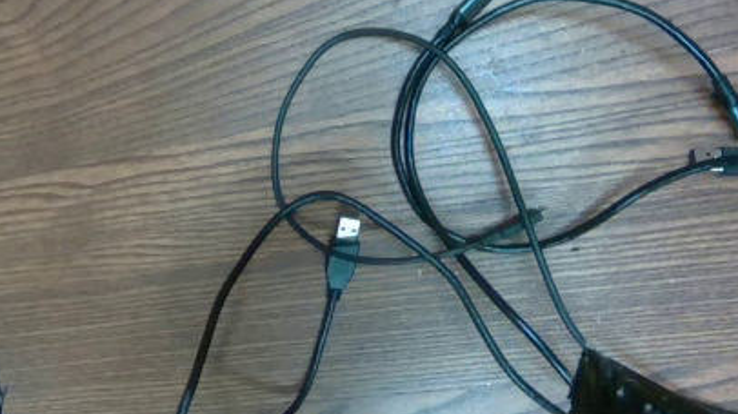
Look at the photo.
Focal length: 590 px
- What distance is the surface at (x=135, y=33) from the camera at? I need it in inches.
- That's 13.1in.
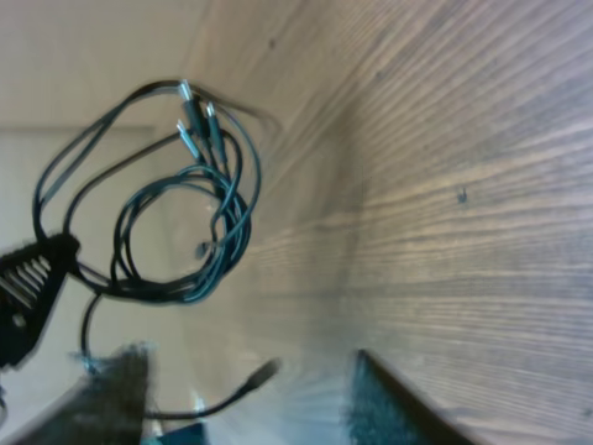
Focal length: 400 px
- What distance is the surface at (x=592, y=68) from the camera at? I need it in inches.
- That's 8.1in.
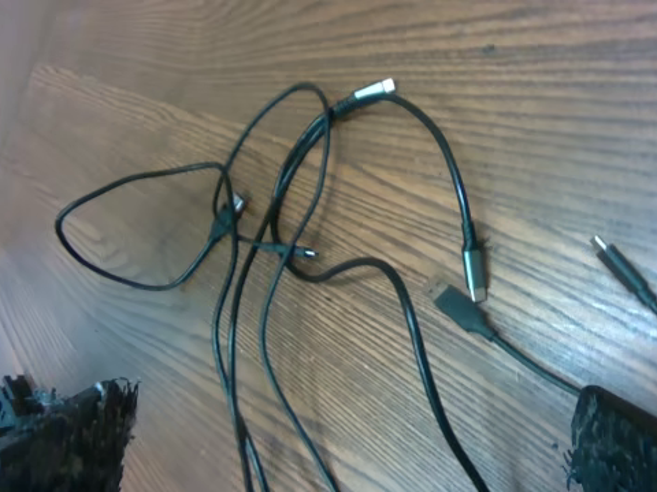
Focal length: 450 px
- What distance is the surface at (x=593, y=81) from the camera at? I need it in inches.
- That's 8.7in.
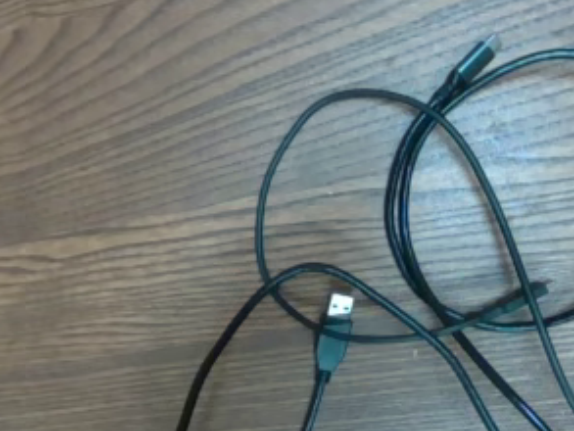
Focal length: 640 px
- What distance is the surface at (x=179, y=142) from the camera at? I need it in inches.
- That's 13.7in.
